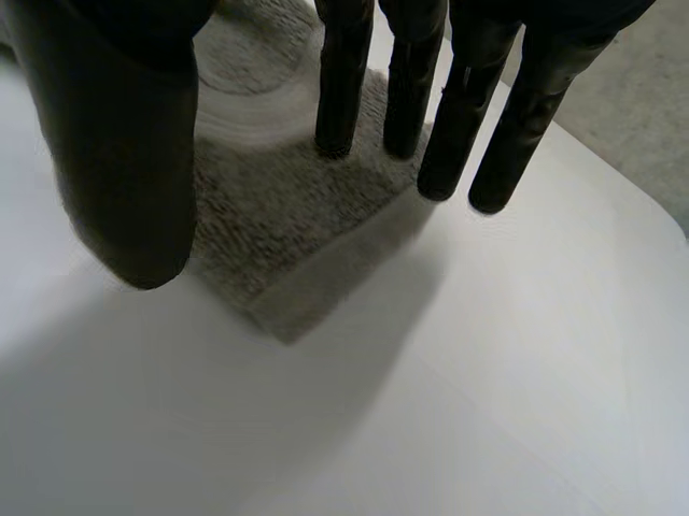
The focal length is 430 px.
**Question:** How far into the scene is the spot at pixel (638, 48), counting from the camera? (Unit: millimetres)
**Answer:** 506 millimeters

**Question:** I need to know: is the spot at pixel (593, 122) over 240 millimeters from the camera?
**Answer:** yes

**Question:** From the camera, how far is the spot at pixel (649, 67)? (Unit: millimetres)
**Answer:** 509 millimeters

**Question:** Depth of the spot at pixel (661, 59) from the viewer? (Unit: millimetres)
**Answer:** 501 millimeters

